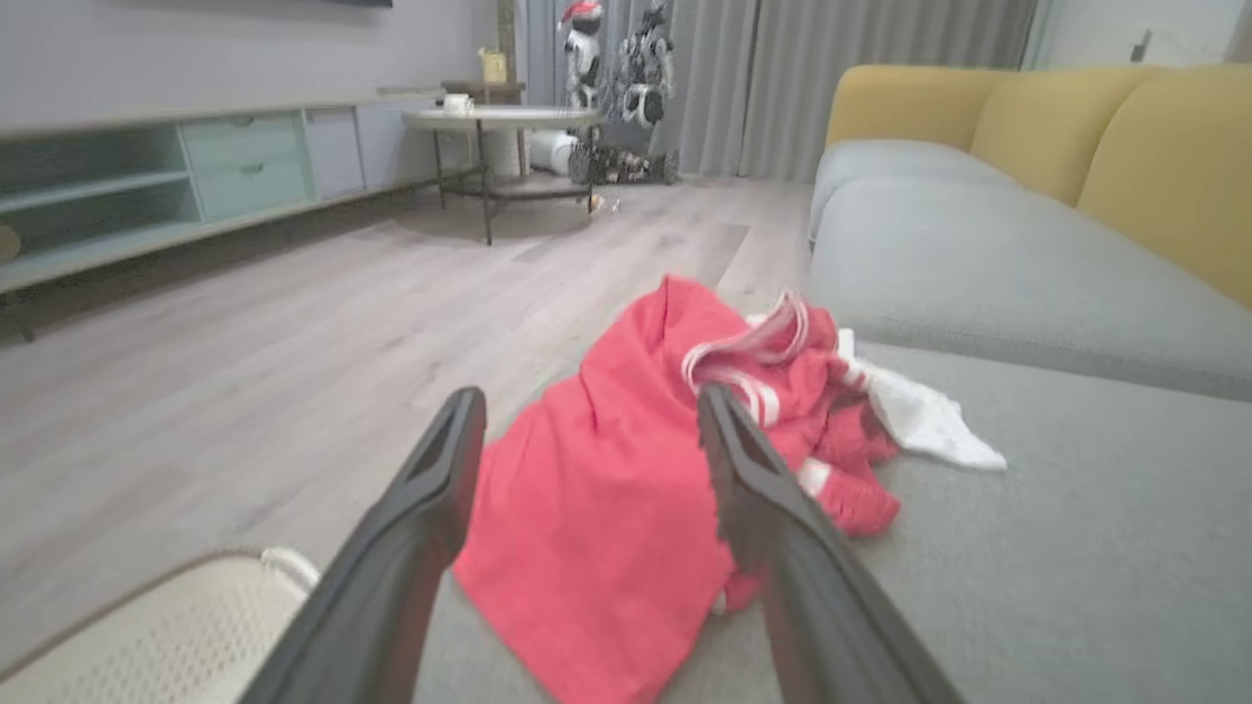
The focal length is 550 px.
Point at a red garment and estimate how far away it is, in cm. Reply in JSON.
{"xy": [595, 562], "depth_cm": 25.6}
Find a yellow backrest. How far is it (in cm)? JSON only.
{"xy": [1049, 110], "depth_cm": 159.2}
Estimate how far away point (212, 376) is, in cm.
119.8
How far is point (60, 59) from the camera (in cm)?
147.9
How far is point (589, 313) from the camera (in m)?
1.532
